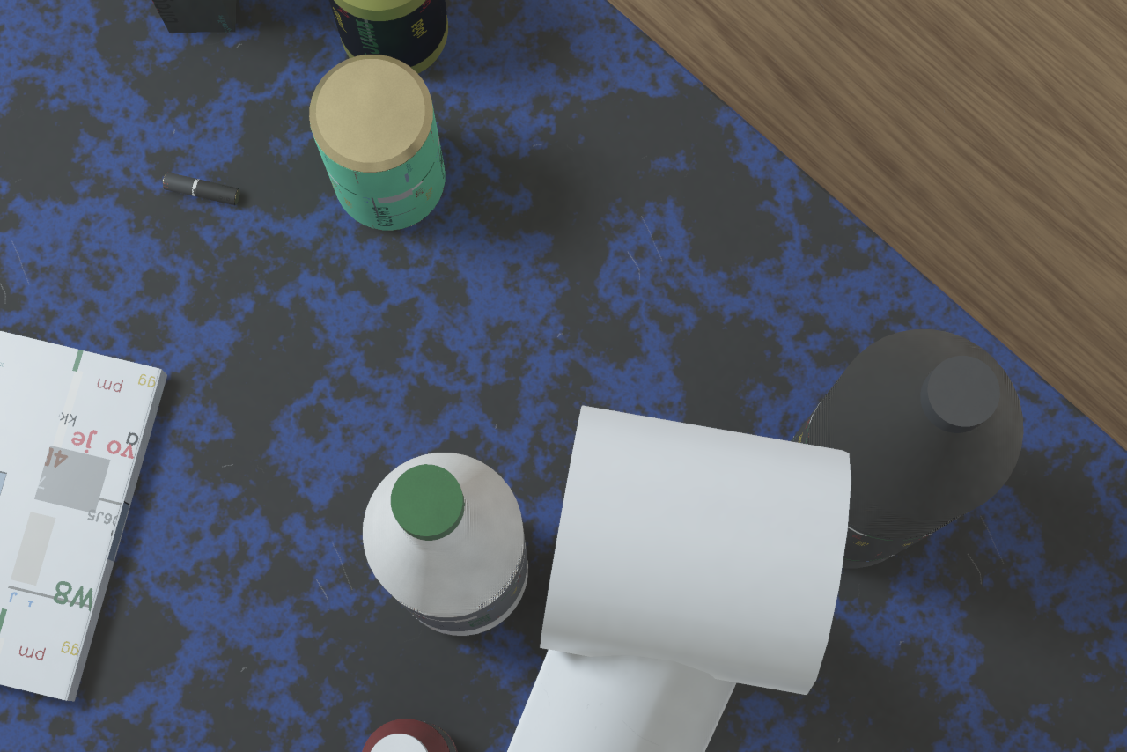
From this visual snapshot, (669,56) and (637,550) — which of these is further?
(669,56)

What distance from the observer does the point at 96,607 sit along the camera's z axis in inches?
41.57

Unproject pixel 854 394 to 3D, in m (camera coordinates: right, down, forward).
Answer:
(0.130, 0.008, 0.842)

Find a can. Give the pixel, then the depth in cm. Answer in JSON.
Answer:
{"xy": [379, 141], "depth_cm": 99.4}

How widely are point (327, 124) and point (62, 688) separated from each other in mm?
345

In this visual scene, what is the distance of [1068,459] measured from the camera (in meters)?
1.086

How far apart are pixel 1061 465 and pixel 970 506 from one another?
0.866 ft

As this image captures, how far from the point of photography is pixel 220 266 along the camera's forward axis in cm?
110.6

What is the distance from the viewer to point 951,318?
3.616 ft

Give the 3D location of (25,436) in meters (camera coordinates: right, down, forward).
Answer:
(-0.306, 0.034, 1.068)

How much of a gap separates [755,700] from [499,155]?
0.352 metres

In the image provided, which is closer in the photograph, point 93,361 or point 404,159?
point 404,159

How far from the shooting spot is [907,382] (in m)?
0.811

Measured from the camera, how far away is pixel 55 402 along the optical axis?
107.1 centimetres

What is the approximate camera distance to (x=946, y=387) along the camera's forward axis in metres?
0.777

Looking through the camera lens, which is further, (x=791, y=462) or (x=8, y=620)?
(x=8, y=620)

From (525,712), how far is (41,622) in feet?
2.001

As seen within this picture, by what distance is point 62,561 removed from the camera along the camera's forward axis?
1.054 m

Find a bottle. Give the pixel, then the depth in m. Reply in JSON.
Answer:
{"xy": [917, 438], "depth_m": 0.806}
